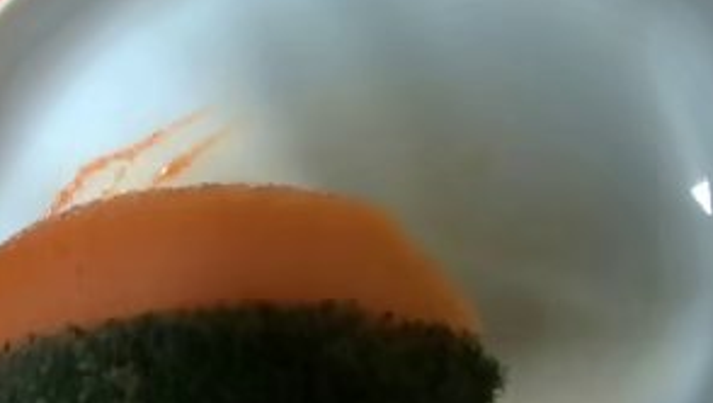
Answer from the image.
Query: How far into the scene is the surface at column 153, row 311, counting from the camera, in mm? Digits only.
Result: 67
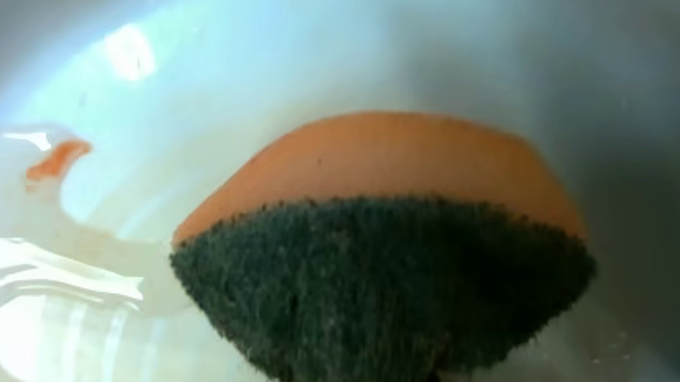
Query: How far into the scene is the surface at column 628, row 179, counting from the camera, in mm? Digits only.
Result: 92
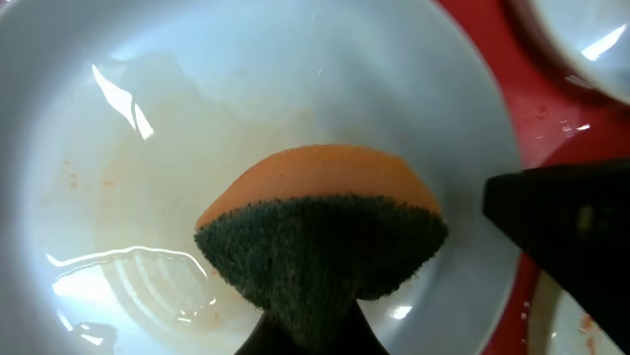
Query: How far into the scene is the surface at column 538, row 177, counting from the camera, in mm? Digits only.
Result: 96
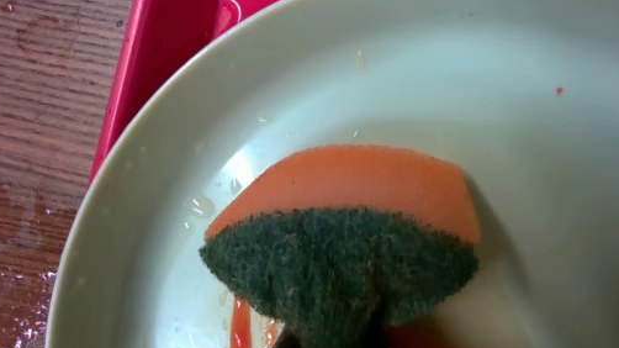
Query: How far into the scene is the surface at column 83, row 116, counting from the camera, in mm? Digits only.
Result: 121
